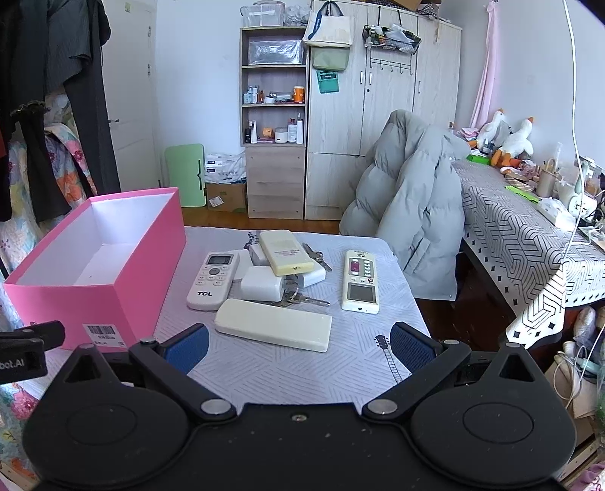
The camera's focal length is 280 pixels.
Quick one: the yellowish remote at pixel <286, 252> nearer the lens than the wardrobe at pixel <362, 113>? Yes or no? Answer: yes
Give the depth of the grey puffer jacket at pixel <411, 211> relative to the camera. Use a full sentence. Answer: The distance between the lens and the grey puffer jacket at pixel <411, 211> is 79.3 centimeters.
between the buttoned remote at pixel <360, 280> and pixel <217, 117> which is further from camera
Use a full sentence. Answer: Of the pair the buttoned remote at pixel <360, 280> and pixel <217, 117>, the one farther out is pixel <217, 117>.
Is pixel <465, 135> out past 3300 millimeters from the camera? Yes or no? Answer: no
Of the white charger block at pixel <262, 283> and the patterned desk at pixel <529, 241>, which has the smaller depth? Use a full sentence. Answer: Comparing how far the white charger block at pixel <262, 283> and the patterned desk at pixel <529, 241> are from the camera, the nearer is the white charger block.
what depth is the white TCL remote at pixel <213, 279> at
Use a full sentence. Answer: In this image, the depth of the white TCL remote at pixel <213, 279> is roughly 39.0 centimeters.
